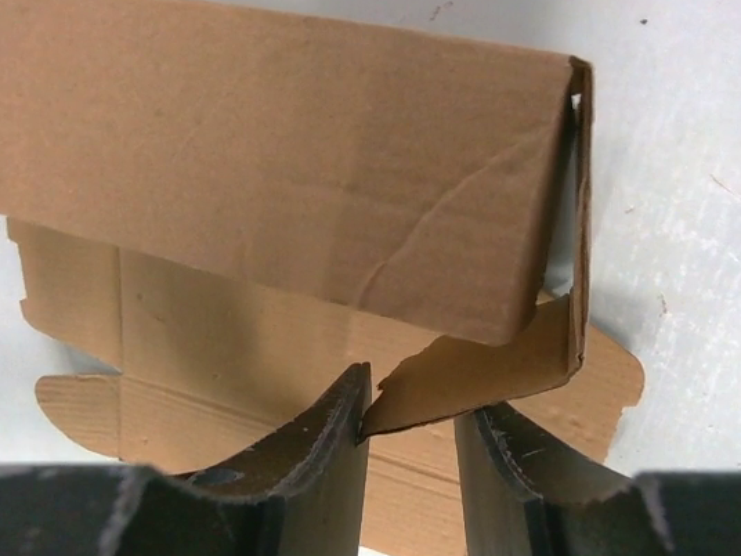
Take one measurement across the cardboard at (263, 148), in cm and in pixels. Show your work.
True size: about 4.8 cm
Edges: (243, 280), (284, 14)
Size in pixels = sqrt((284 - 243)^2 + (280 - 14)^2) = 269 px
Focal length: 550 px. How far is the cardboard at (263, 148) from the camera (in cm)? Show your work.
Depth = focal length * true size / size in pixels = 550 * 4.8 / 269 = 9.8 cm
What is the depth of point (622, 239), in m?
0.181
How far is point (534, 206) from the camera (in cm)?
9.0
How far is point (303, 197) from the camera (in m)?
0.097
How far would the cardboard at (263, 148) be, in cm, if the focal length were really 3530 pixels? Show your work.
Depth = focal length * true size / size in pixels = 3530 * 4.8 / 269 = 63.0 cm
